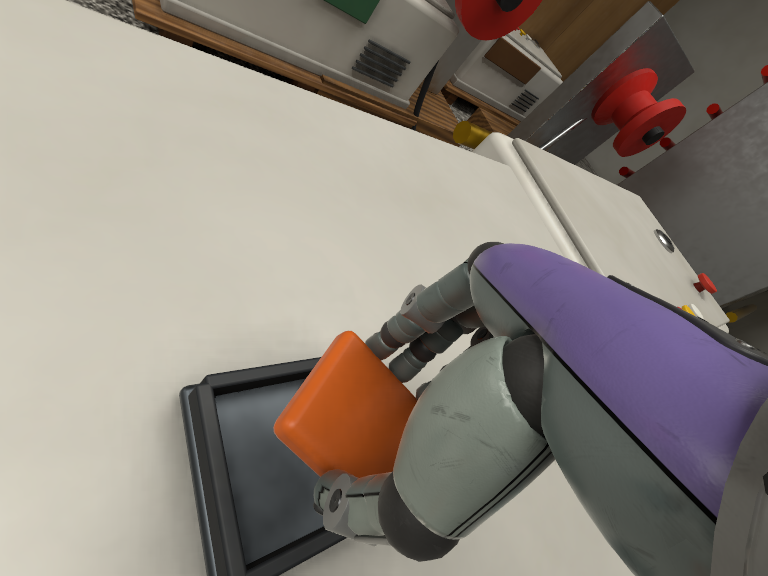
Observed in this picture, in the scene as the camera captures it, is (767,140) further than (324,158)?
Yes

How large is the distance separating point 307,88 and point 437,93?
1089mm

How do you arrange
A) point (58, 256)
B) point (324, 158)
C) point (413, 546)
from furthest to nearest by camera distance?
point (324, 158) > point (58, 256) > point (413, 546)

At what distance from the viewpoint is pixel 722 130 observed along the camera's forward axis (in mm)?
2986

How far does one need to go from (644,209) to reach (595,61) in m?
1.294

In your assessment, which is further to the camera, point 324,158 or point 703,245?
point 703,245

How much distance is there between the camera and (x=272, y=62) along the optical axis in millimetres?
1636

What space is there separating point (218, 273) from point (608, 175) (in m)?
5.998

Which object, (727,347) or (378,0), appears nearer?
(727,347)

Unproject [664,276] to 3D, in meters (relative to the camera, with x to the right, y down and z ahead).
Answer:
(0.986, -0.040, 1.361)

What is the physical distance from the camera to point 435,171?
0.531 metres

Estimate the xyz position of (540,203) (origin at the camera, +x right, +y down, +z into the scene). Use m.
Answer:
(0.424, -0.229, 1.049)

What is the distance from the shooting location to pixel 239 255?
0.275 meters

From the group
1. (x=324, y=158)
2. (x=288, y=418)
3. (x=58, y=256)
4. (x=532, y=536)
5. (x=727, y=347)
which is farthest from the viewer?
(x=324, y=158)

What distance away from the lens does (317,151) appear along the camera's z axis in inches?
15.47

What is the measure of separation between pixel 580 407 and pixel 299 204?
0.309 metres

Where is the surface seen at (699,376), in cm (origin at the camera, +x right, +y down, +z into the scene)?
(4.5, 1.3, 5.5)

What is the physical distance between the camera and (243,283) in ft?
0.871

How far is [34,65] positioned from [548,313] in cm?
35.1

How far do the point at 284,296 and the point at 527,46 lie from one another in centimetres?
352.6

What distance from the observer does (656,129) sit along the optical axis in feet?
8.516

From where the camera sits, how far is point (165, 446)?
193 millimetres

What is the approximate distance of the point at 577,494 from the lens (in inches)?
2.51
